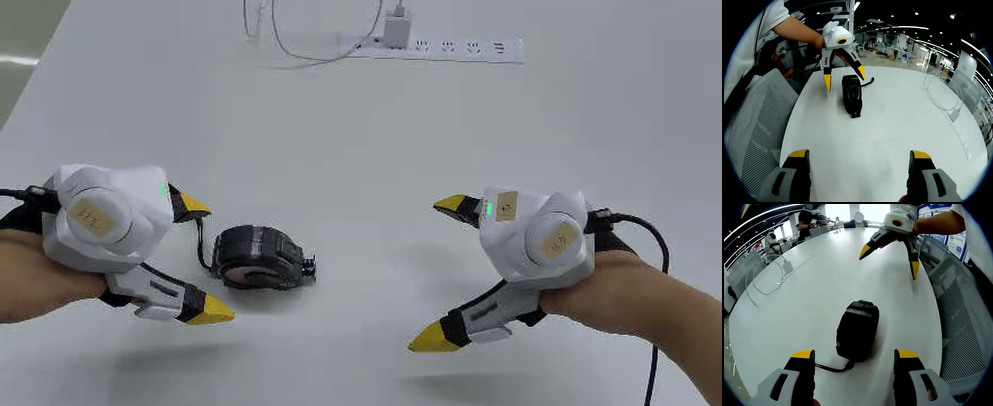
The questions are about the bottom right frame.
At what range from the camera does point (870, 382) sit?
121mm

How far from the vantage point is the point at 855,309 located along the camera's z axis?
0.111 metres

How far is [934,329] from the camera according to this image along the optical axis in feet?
0.574

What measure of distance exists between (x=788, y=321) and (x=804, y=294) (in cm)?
9.5

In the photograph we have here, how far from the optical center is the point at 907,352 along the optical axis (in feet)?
0.292

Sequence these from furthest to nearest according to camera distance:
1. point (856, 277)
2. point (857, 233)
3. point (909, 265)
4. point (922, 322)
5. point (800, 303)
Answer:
point (857, 233), point (909, 265), point (856, 277), point (800, 303), point (922, 322)

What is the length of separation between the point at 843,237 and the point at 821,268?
0.632 m

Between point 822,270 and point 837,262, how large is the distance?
77mm

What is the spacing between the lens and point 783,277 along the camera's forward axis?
0.330 metres

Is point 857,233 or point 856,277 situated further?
point 857,233

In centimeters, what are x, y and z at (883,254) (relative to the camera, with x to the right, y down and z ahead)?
(12.3, -25.2, 41.9)

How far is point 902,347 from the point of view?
0.159 meters

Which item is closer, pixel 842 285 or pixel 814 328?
pixel 814 328

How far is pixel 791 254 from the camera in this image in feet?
1.876

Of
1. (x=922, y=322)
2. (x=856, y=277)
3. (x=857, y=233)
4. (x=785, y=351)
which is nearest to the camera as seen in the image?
(x=785, y=351)

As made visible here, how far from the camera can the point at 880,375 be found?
12.7 centimetres

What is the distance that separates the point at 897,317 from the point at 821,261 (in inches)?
15.72

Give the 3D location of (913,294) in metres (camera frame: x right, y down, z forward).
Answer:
(0.163, -0.031, 0.245)

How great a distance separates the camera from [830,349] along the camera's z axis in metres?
0.159

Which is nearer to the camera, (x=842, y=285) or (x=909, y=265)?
(x=842, y=285)

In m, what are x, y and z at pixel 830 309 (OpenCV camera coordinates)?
(-0.066, 0.009, 0.219)

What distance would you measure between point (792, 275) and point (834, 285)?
0.241 meters

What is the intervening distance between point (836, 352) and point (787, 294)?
0.261 m
